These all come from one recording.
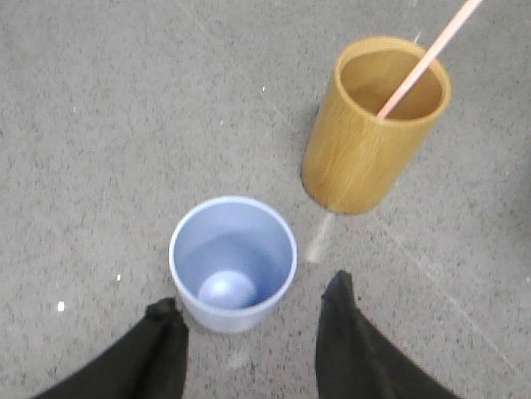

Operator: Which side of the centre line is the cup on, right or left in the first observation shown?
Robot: Right.
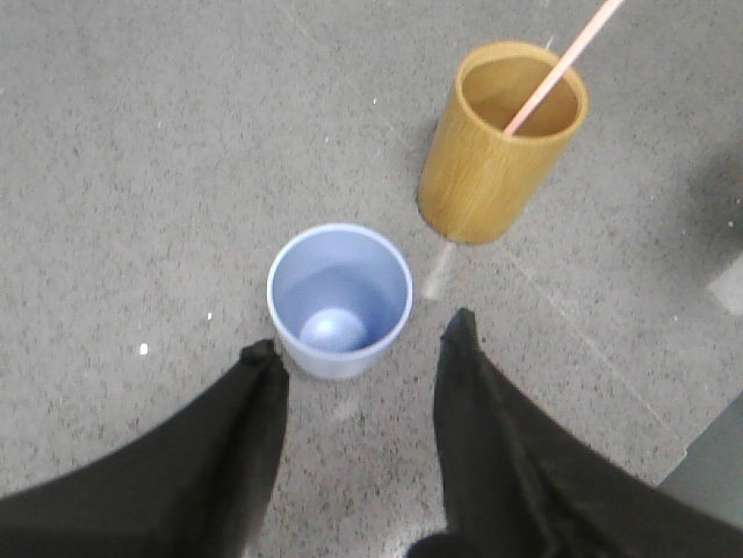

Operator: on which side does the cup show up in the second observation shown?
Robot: Right.
